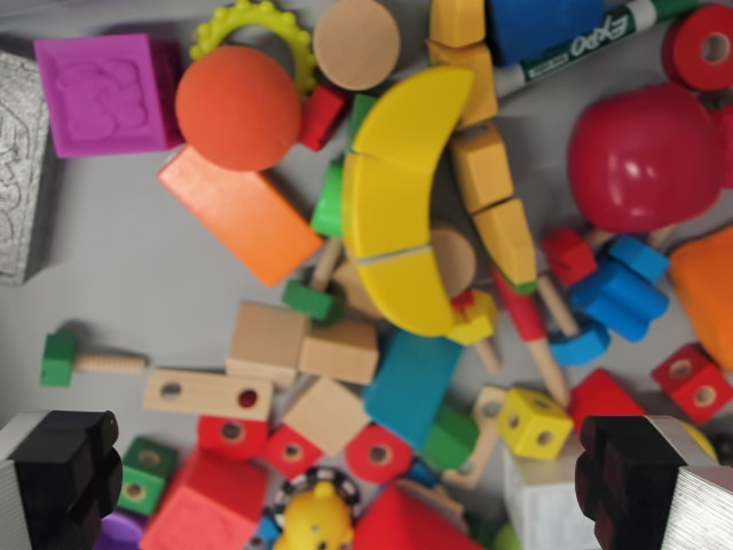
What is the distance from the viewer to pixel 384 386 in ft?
1.137

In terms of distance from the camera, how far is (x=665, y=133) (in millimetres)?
282

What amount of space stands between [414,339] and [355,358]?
42 millimetres

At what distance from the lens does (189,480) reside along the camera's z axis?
0.360 meters

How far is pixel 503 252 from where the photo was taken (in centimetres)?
31.3

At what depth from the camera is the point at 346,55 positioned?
11.31 inches

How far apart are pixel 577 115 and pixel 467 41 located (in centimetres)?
9.5

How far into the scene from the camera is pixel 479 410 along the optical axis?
0.398 m

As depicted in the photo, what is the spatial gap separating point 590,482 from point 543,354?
27.5cm

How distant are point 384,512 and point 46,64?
324mm

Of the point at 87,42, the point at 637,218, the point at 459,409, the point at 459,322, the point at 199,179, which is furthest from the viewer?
the point at 459,409

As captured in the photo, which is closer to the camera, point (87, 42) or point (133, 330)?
point (87, 42)

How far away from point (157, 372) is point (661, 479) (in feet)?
1.130

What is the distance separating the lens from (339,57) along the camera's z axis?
0.943 feet

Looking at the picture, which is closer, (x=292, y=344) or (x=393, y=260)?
(x=393, y=260)

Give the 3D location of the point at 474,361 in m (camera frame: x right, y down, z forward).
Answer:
(0.067, 0.057, 0.391)

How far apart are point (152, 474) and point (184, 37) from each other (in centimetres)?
26.7

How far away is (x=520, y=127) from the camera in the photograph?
0.345 metres

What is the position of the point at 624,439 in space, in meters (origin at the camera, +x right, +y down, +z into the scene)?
(0.043, 0.028, 0.100)

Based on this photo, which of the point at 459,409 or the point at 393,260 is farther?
the point at 459,409

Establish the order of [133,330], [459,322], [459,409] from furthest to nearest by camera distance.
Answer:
[459,409], [133,330], [459,322]

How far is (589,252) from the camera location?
33.5 centimetres

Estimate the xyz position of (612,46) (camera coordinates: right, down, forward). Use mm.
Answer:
(135, -131, 333)
